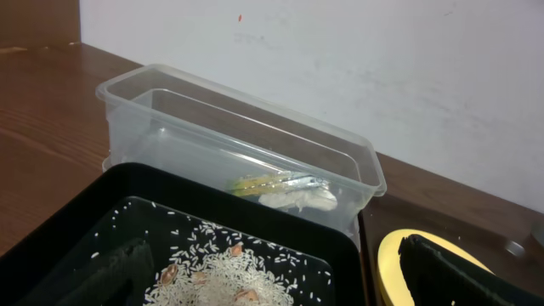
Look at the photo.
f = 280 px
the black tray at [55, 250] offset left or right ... left by 6.7 in
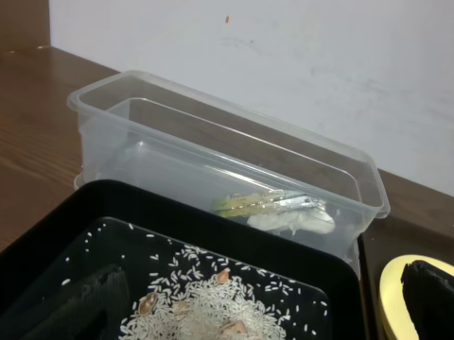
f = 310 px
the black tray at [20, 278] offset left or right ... left by 6.7 in
